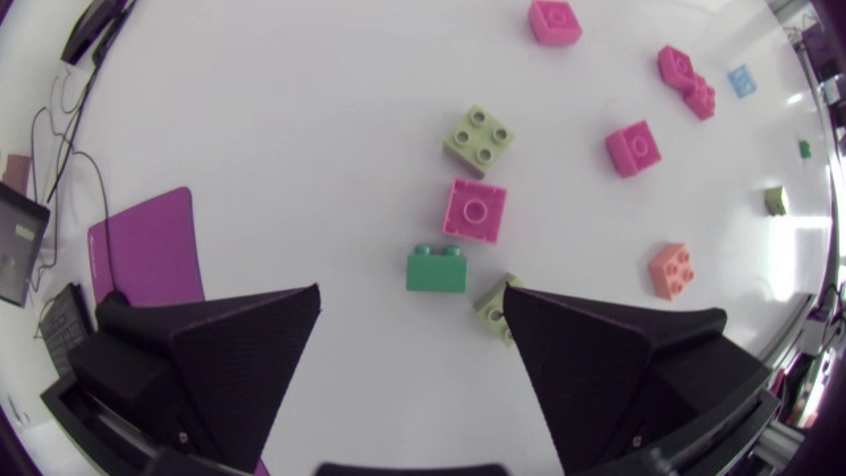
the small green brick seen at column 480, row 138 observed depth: 0.165 m
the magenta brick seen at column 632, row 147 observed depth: 0.157 m
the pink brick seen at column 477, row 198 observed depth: 0.165 m
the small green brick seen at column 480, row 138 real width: 0.029 m
